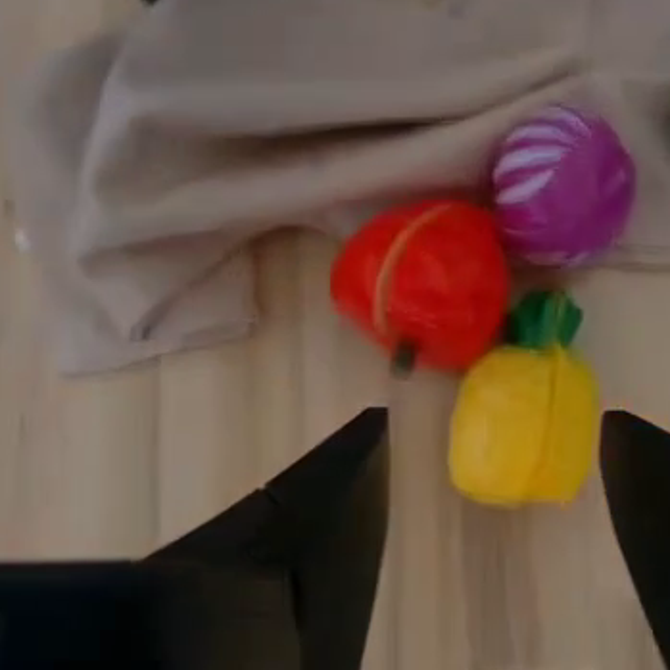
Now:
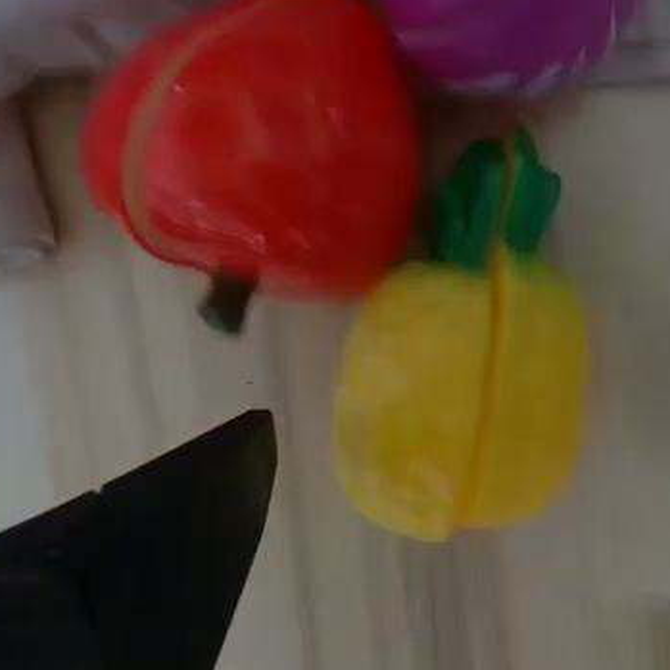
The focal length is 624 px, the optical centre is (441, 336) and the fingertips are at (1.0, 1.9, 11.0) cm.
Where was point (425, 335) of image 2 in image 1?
[514, 382]
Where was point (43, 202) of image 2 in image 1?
[255, 302]
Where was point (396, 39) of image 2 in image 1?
[504, 232]
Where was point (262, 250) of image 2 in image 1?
[435, 330]
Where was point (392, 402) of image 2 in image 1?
[498, 415]
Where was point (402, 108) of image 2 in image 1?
[501, 267]
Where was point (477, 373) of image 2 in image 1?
[545, 403]
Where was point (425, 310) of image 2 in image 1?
[515, 369]
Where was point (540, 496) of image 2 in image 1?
[574, 476]
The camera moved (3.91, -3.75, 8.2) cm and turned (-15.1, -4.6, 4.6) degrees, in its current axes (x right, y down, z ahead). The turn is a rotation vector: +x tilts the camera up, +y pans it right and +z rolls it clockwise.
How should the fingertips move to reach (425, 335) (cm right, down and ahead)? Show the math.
In image 1: (514, 382)
Lens distortion: small
With the camera's turn undone = (514, 382) rotated by (15.1, 4.6, -4.6) degrees = (564, 207)
Parallax in x = 564 − 425 = 139 px
Pixels from centre = 564 − 441 = 123 px
Depth = (focal length × move right − pixels from centre × move ahead) / parallax = (624 × 3.91 − 123 × 8.2) / 139 = (2439.84 − 1008.6) / 139 = 1431.24 / 139 = 10.3 cm
Right of the camera = (x − centre x) × depth / focal length = (425 − 441) × 10.3 / 624 = -0.3 cm
Down from the camera = (y − centre y) × depth / focal length = (335 − 336) × 10.3 / 624 = 0.0 cm
Offset = (right, down, depth) − fingertips = (-0.3, 0.0, 10.3) − (1.0, 1.9, 11.0) = (-1.3, -1.9, -0.7) cm
Would the fingertips close on that exact spot? no
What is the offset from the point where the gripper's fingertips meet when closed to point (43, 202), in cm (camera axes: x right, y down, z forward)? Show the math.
In image 1: (255, 302)
Lens distortion: small
With the camera's turn undone = (255, 302) rotated by (15.1, 4.6, -4.6) degrees = (292, 147)
Parallax in x = 292 − 43 = 249 px
Pixels from centre = 292 − 441 = -149 px
Depth = (focal length × move right − pixels from centre × move ahead) / parallax = (624 × 3.91 − (-149) × 8.2) / 249 = (2439.84 − (-1221.8)) / 249 = 3661.64 / 249 = 14.7 cm
Right of the camera = (x − centre x) × depth / focal length = (43 − 441) × 14.7 / 624 = -9.4 cm
Down from the camera = (y − centre y) × depth / focal length = (202 − 336) × 14.7 / 624 = -3.2 cm
Offset = (right, down, depth) − fingertips = (-9.4, -3.2, 14.7) − (1.0, 1.9, 11.0) = (-10.4, -5.1, 3.7) cm
Would the fingertips close on that exact spot? no
